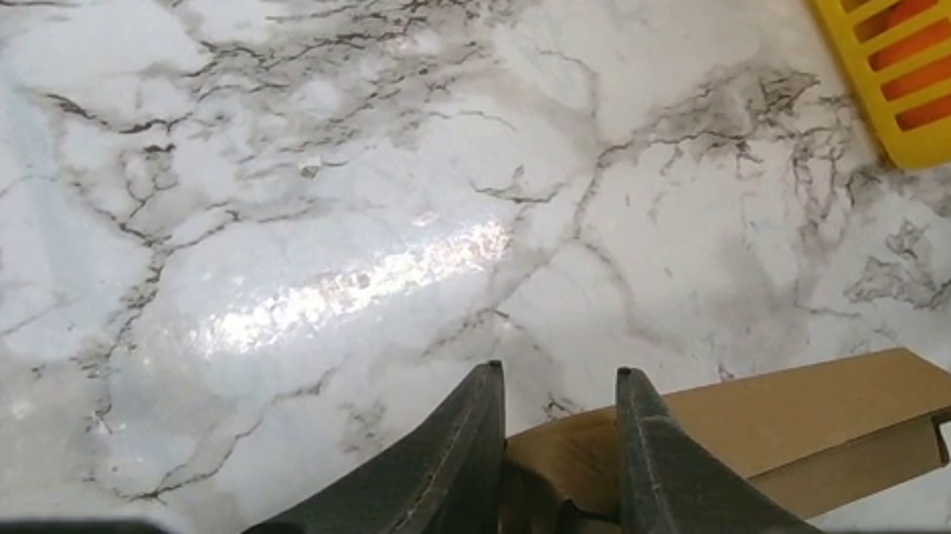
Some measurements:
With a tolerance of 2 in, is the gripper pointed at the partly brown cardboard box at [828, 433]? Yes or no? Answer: no
